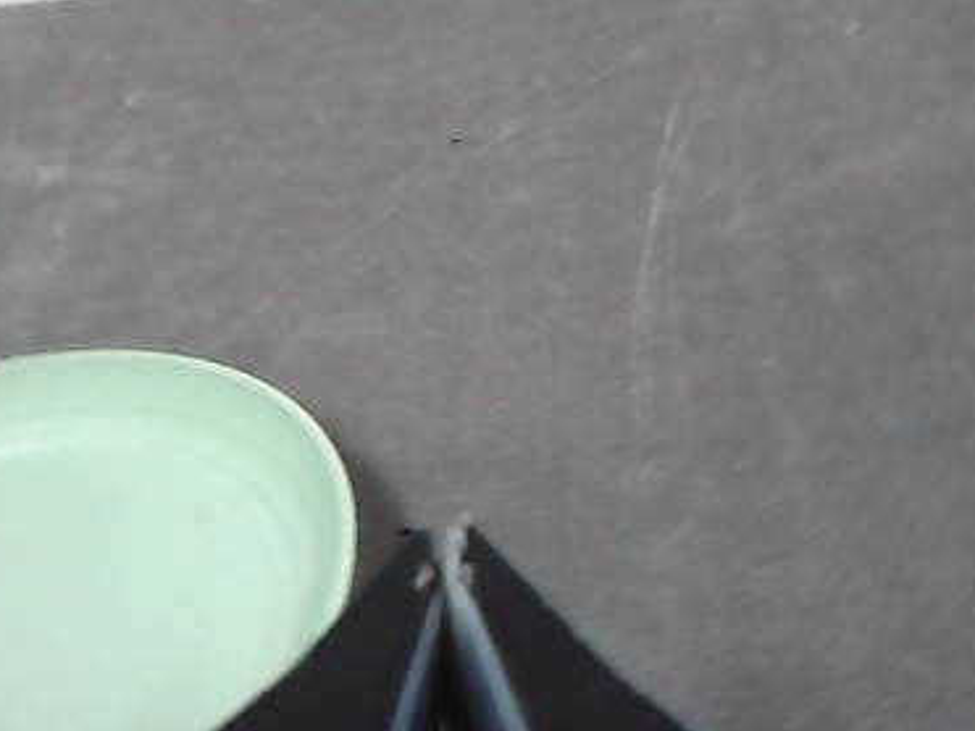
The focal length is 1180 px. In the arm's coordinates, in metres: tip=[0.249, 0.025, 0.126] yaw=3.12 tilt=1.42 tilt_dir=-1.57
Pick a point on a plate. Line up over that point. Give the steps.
Plate: pixel (14, 571)
Spot straight below the gripper: below the image
Gap right in the image ≈ -0.128 m
Gap up in the image ≈ 0.138 m
Image right, in the arm's axes = (cos(yaw), sin(yaw)) = (cos(3.12), sin(3.12)) = (-1.000, 0.022)
Image up, in the arm's axes = (-sin(yaw), cos(yaw)) = (-0.022, -1.000)
Move = gap right * image right + gap up * image up = -0.128 * (-1.000, 0.022) + 0.138 * (-0.022, -1.000) = (0.125, -0.141) m
Target = tip + move = (0.249, 0.025) + (0.125, -0.141) = (0.374, -0.116) m
Distance to move = sqrt(0.125^2 + (-0.141)^2) = 0.188 m
Lined up already (within 0.02 m)? 0.188 >= 0.02, so no
